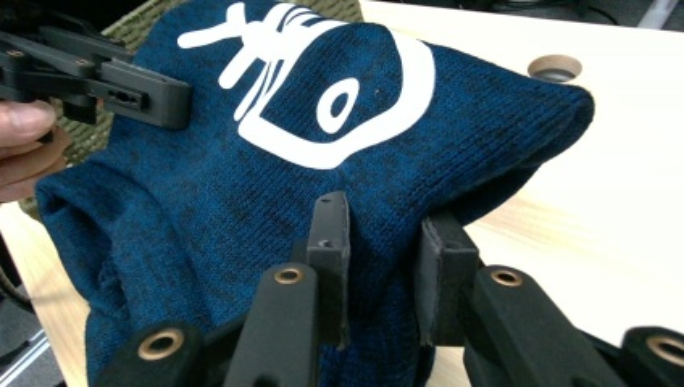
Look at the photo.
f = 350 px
For this image, determine the depth of the spot at pixel (512,231). Approximately 27.3 cm
Distance of the spot at pixel (196,236) from the lens? Approximately 13.1 cm
Where along the depth axis is the spot at pixel (450,108), counting from the camera? Approximately 8.3 cm
Under 14 cm from the camera, the spot at pixel (675,252)? (yes/no) No
Along the viewing direction, how far away is the spot at pixel (454,92)? Approximately 8.5 cm
